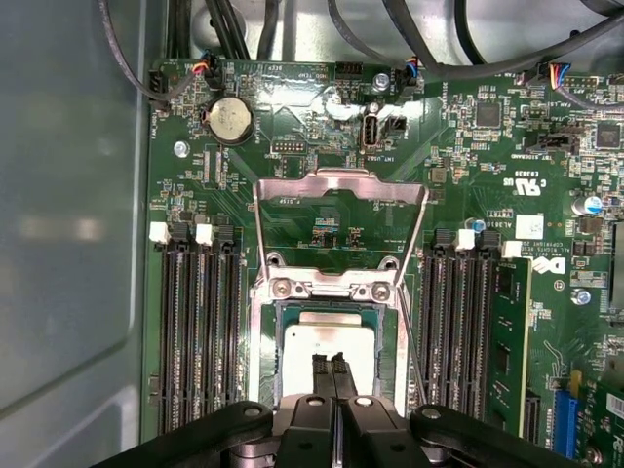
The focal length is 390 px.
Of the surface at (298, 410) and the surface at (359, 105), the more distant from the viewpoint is the surface at (359, 105).
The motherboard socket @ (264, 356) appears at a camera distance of one hundred eighty-eight millimetres.
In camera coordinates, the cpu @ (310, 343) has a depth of one hundred seventy-nine millimetres.
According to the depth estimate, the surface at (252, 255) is one hundred eighty-nine millimetres from the camera.
